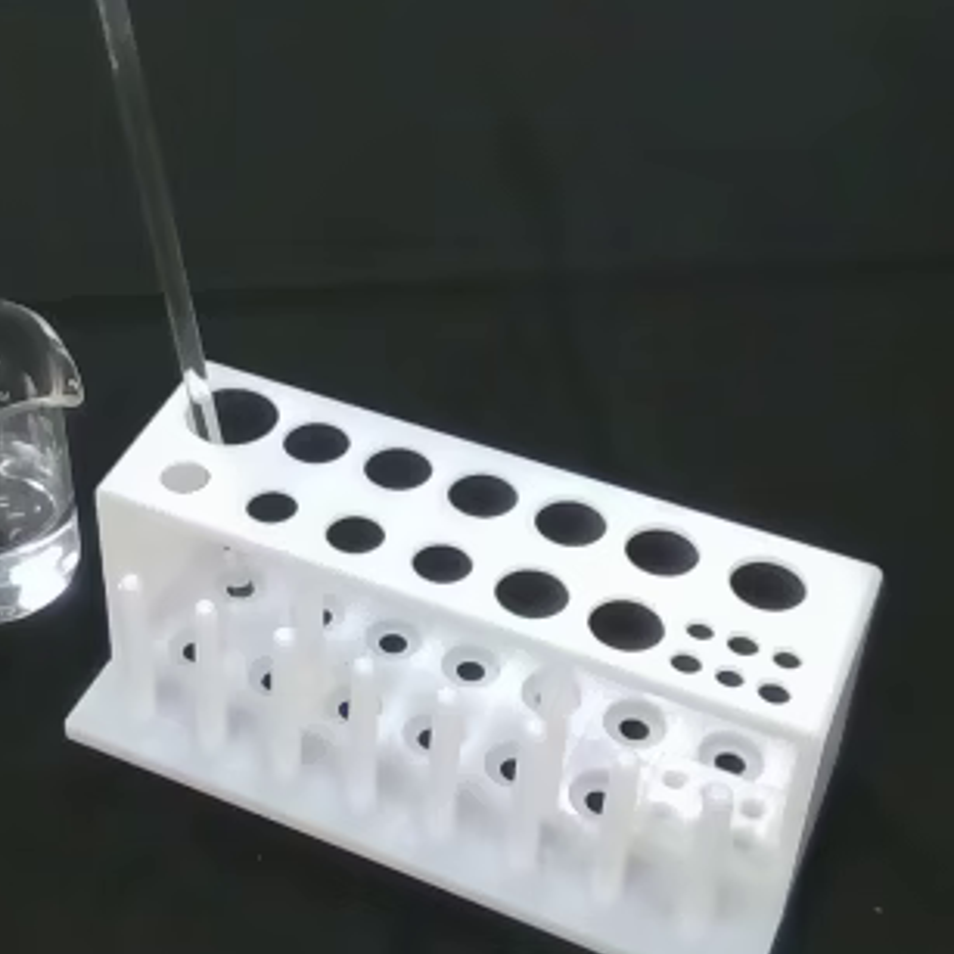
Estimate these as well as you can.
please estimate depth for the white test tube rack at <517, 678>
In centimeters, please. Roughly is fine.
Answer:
55 centimeters
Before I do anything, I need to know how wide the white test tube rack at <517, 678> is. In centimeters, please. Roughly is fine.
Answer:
13 centimeters
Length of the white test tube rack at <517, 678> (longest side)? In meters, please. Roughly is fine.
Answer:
0.23 meters
